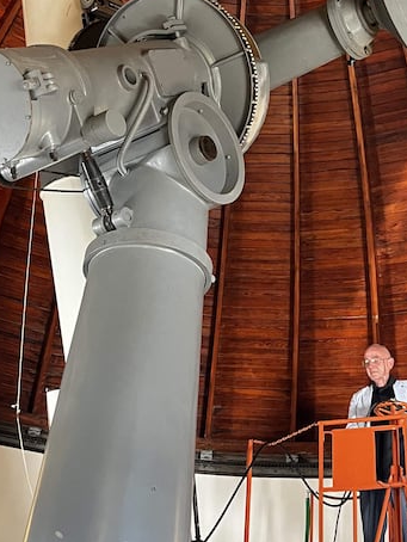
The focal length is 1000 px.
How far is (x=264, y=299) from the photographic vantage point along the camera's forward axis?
11369mm

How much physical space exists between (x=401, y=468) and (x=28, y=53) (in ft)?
15.6

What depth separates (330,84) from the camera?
432 inches

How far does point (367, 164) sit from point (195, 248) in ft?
26.3

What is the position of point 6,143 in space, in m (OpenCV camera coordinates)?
(-0.62, -0.40, 3.16)

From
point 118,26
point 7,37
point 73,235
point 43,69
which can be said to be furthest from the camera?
point 7,37

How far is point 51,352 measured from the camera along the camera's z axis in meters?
11.1

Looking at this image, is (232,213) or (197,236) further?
(232,213)

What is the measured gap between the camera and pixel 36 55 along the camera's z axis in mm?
3217

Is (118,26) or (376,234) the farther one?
(376,234)

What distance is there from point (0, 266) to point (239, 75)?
24.2ft

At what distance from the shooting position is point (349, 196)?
442 inches

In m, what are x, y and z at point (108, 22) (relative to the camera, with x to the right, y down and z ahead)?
(-0.40, -1.03, 4.06)

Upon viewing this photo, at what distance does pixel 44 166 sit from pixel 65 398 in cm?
79

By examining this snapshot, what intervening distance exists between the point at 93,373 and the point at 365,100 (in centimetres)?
845

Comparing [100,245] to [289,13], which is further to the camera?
[289,13]

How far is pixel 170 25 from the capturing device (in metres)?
3.92

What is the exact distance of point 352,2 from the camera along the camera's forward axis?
4.38 meters

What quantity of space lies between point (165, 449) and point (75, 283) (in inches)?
74.2

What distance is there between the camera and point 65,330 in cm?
509

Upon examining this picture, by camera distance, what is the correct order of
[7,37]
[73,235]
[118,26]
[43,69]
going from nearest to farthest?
[43,69]
[118,26]
[73,235]
[7,37]

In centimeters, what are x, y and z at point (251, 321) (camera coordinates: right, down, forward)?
(54, 57, 1137)

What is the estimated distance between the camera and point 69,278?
4841 mm
